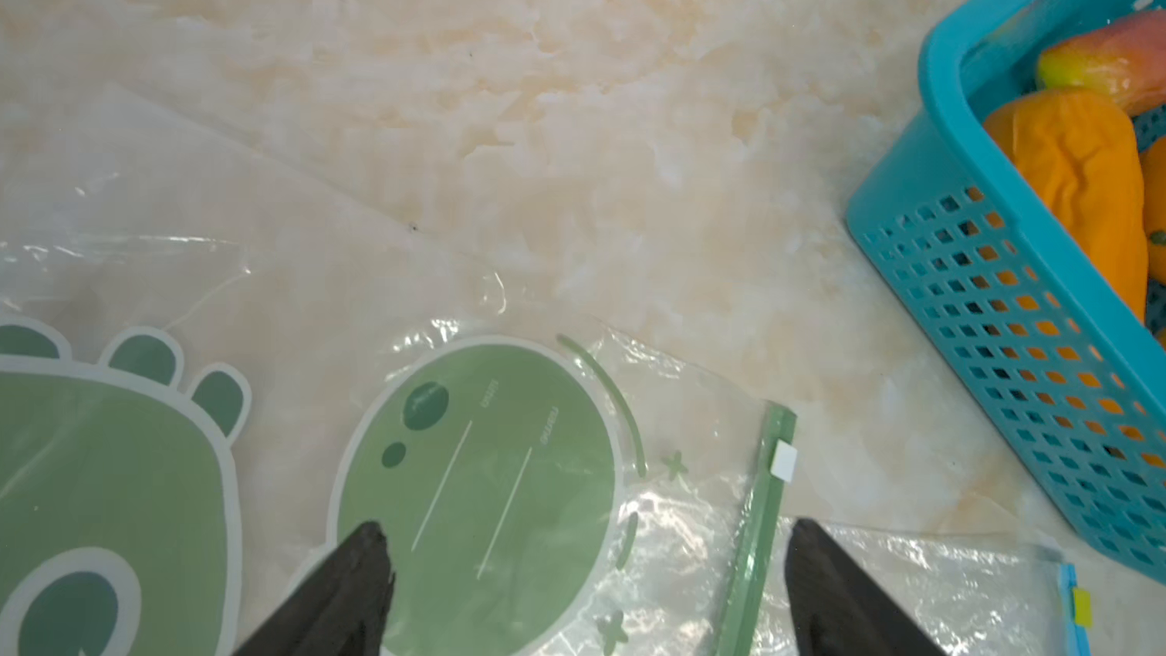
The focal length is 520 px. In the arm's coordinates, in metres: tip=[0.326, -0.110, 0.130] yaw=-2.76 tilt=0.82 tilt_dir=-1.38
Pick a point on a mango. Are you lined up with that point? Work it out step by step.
Mango: at (1160, 52)
Spot straight below the gripper: (530, 497)
Gap right in the picture ≈ 0.336 m
Gap up in the picture ≈ 0.209 m
Picture right, in the arm's axes = (cos(yaw), sin(yaw)) = (cos(-2.76), sin(-2.76)) = (-0.928, -0.372)
Picture up, in the arm's axes = (-sin(yaw), cos(yaw)) = (0.372, -0.928)
Move = gap right × picture right + gap up × picture up = 0.336 × (-0.928, -0.372) + 0.209 × (0.372, -0.928) = (-0.234, -0.319) m
New position = tip + move = (0.326, -0.110) + (-0.234, -0.319) = (0.092, -0.429) m
Length of the move = √((-0.234)² + (-0.319)²) = 0.396 m
Lined up (within 0.02 m)? 0.396 ≥ 0.02, so no
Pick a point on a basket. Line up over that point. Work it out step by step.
Basket: at (1118, 477)
Spot straight below the gripper: (530, 497)
Gap right in the picture ≈ 0.222 m
Gap up in the picture ≈ 0.007 m
Picture right, in the arm's axes = (cos(yaw), sin(yaw)) = (cos(-2.76), sin(-2.76)) = (-0.928, -0.372)
Picture up, in the arm's axes = (-sin(yaw), cos(yaw)) = (0.372, -0.928)
Move = gap right × picture right + gap up × picture up = 0.222 × (-0.928, -0.372) + 0.007 × (0.372, -0.928) = (-0.203, -0.089) m
New position = tip + move = (0.326, -0.110) + (-0.203, -0.089) = (0.123, -0.199) m
Length of the move = √((-0.203)² + (-0.089)²) = 0.222 m
Lined up before the move (within 0.02 m)? 0.222 ≥ 0.02, so no
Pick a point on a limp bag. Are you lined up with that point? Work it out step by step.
Limp bag: at (207, 371)
Spot straight below the gripper: (530, 497)
Gap right in the picture ≈ -0.123 m
Gap up in the picture ≈ 0.044 m
Picture right, in the arm's axes = (cos(yaw), sin(yaw)) = (cos(-2.76), sin(-2.76)) = (-0.928, -0.372)
Picture up, in the arm's axes = (-sin(yaw), cos(yaw)) = (0.372, -0.928)
Move = gap right × picture right + gap up × picture up = -0.123 × (-0.928, -0.372) + 0.044 × (0.372, -0.928) = (0.131, 0.005) m
New position = tip + move = (0.326, -0.110) + (0.131, 0.005) = (0.457, -0.105) m
Length of the move = √(0.131² + 0.005²) = 0.131 m
Lined up (within 0.02 m)? 0.131 ≥ 0.02, so no
